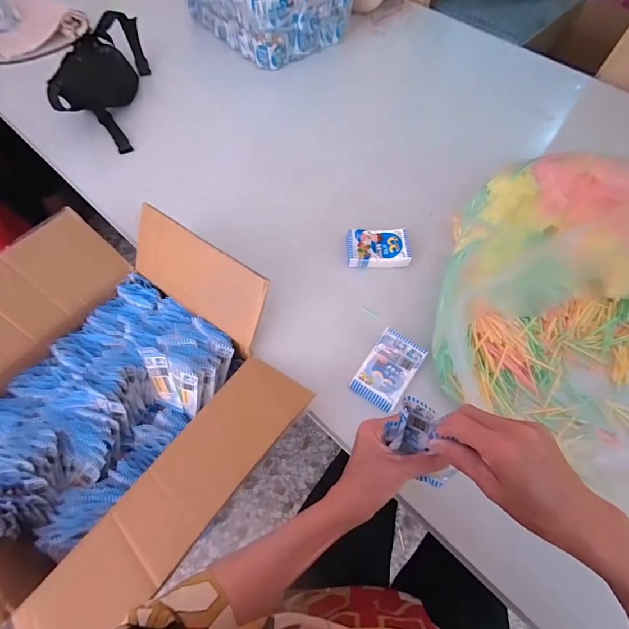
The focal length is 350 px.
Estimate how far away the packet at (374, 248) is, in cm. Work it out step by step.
Edges: (346, 248), (410, 248)
Physical size ≈ 10.9 cm
Apparent size = 410 - 346 = 64 px
Distance from the camera = focal length · physical size / apparent size = 350 · 10.9 / 64 = 59.6 cm
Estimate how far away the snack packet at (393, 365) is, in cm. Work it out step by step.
Edges: (408, 339), (368, 401)
Physical size ≈ 10.6 cm
Apparent size = √((408 - 368)² + (401 - 339)²) = 74 px
Distance from the camera = focal length · physical size / apparent size = 350 · 10.6 / 74 = 50.1 cm
